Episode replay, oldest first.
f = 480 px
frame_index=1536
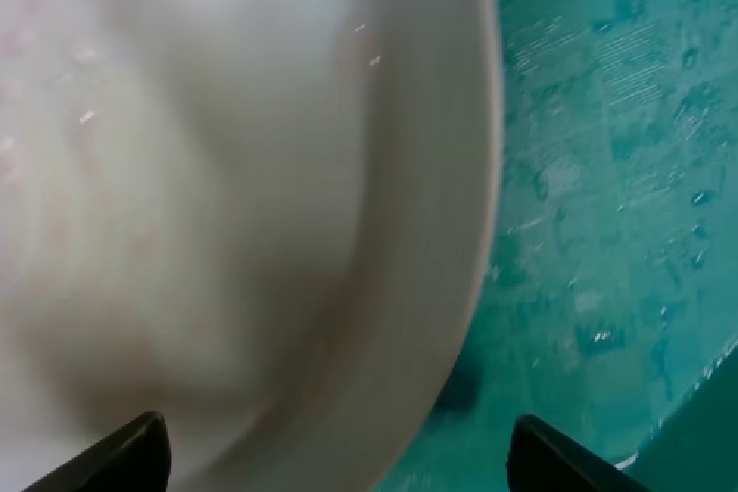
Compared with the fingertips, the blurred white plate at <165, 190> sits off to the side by three centimetres left.
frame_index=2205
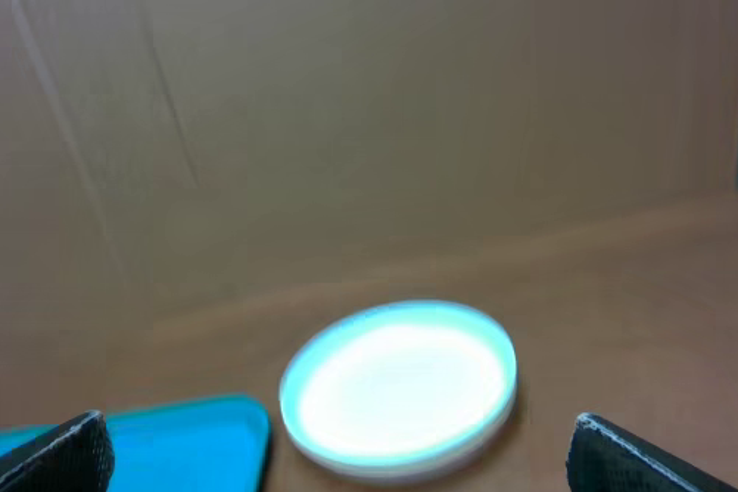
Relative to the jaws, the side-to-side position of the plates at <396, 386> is five centimetres right.
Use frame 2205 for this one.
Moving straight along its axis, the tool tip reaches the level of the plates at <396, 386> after twenty-four centimetres.
